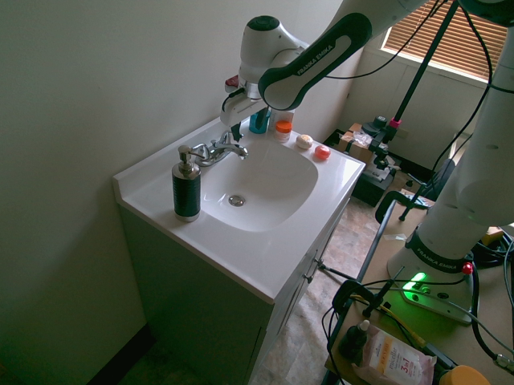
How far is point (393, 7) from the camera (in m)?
0.528
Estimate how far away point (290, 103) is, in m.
0.671
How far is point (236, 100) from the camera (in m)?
0.796
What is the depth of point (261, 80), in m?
0.672
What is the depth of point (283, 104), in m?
0.675
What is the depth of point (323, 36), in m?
0.574
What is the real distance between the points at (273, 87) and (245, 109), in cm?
19.5
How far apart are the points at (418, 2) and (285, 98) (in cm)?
27.3
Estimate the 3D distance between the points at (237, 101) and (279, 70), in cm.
17.8
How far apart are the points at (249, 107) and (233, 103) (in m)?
0.068
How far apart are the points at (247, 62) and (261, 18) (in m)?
0.096
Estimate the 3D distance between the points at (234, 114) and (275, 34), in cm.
22.1
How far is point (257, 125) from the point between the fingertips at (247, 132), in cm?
4.0
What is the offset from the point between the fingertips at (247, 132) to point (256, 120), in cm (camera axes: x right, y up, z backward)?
2.7, 3.7, -0.2
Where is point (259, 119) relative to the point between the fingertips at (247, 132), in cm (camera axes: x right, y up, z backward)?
3.7, 3.6, 1.3
